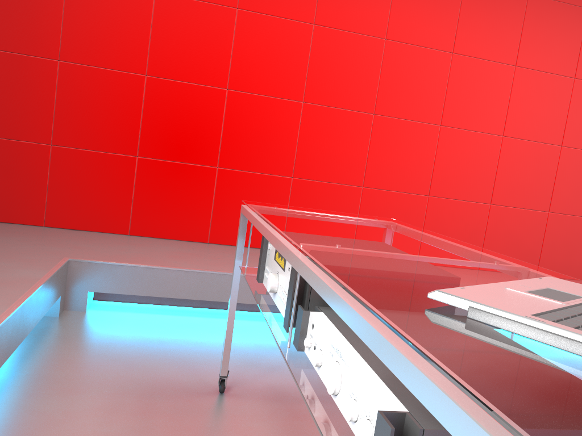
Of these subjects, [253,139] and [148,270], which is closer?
[148,270]

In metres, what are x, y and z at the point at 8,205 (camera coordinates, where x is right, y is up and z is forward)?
(-1.69, 0.07, 3.02)

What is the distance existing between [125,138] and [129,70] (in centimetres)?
41

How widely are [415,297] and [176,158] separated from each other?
109 inches

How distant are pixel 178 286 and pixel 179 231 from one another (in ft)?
2.67

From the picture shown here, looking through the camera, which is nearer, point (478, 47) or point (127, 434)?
point (127, 434)

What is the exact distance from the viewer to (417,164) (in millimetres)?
3535

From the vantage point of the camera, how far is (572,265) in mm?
3914

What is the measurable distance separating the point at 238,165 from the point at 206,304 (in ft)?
3.22

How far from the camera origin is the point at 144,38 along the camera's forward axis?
3.06 meters

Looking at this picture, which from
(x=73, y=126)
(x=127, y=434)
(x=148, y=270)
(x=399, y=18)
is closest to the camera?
(x=127, y=434)

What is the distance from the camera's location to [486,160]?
364cm

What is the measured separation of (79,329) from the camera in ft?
7.18

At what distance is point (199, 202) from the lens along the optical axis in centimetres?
326

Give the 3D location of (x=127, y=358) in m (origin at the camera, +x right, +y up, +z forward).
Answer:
(-0.64, -0.55, 1.96)

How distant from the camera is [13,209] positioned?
9.94ft

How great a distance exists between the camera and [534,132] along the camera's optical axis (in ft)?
12.1

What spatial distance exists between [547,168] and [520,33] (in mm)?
999

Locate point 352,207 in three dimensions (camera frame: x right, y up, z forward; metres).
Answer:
(0.42, 0.07, 3.48)

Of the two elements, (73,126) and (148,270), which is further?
(73,126)

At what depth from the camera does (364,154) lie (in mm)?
3444

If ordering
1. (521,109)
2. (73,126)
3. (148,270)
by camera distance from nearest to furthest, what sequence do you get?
(148,270), (73,126), (521,109)

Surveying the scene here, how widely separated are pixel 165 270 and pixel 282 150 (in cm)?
124
